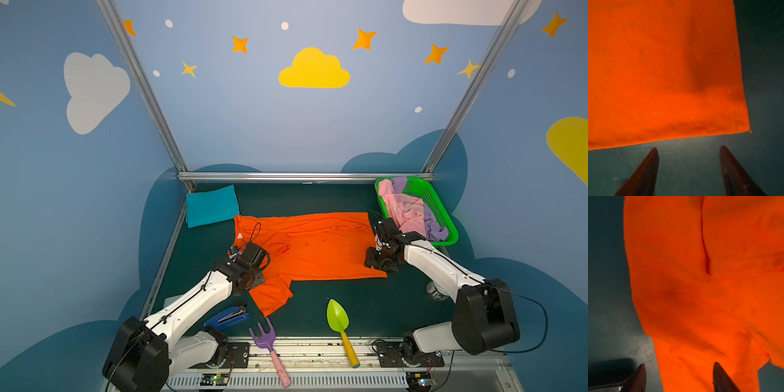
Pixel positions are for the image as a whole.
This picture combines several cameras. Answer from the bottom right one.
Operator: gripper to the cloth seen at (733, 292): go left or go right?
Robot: Right.
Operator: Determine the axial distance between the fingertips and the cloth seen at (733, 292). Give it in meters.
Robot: Approx. 0.074 meters.
